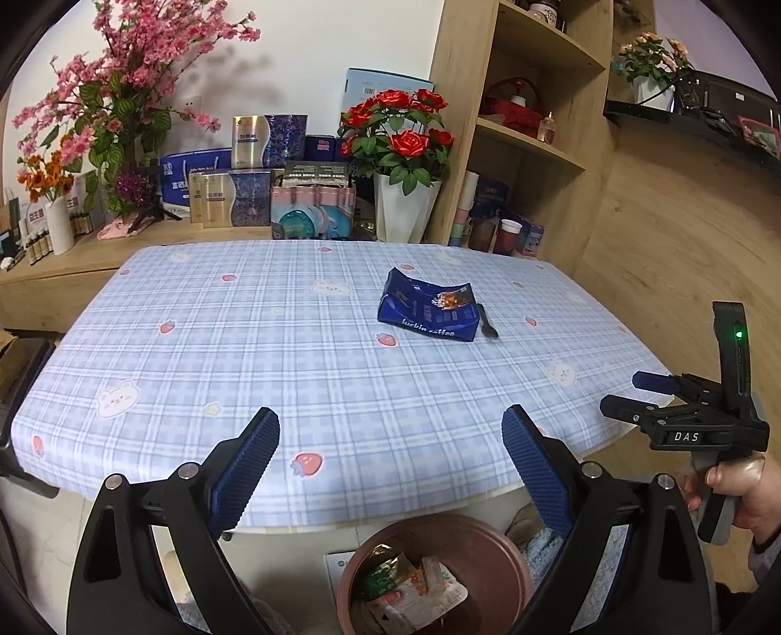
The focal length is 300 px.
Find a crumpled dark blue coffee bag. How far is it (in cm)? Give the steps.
Pixel: (427, 313)
Edges: (381, 295), (482, 316)
Size in pixels = sqrt((482 - 381)**2 + (316 - 295)**2) = 103 px
True size ~ 15.1 cm
Depth = focal length * true size / size in pixels = 300 * 15.1 / 103 = 44.0 cm
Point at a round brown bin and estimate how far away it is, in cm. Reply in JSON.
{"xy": [493, 557], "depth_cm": 33.7}
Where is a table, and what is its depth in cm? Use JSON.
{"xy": [205, 342], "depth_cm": 34.4}
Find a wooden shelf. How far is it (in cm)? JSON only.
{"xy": [561, 156], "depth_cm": 64.6}
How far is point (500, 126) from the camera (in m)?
0.58
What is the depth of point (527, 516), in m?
0.62
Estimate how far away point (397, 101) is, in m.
0.50
